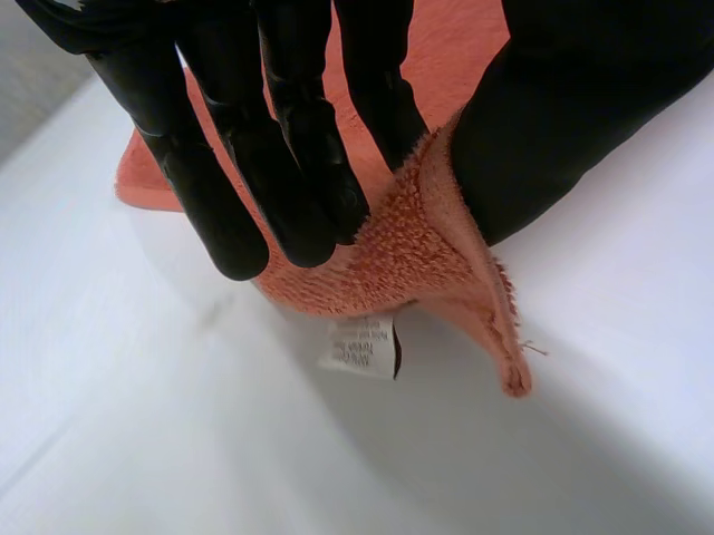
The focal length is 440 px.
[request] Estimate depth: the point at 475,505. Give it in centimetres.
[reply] Approximately 15.6 centimetres.
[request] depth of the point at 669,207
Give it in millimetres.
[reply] I'd say 179 millimetres.
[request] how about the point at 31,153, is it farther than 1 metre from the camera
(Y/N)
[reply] N
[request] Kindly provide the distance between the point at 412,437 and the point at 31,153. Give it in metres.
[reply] I get 0.656 metres.
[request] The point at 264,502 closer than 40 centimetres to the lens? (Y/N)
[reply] Y
